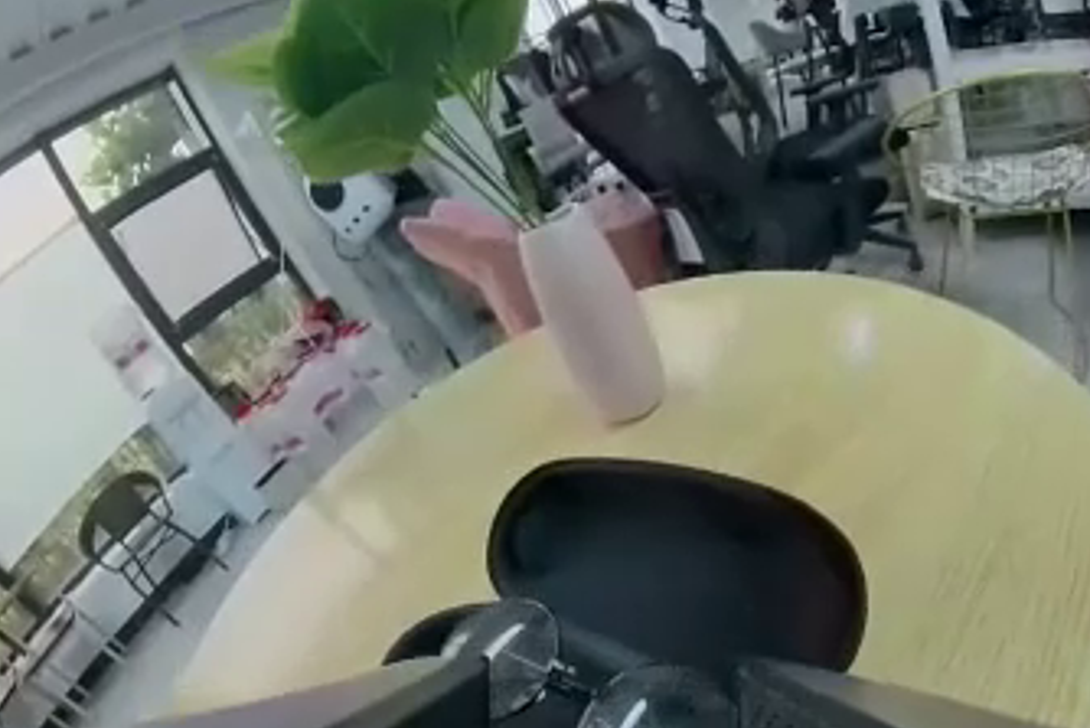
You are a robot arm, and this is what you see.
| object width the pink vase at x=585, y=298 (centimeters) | 5 |
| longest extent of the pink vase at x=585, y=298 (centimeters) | 12 |
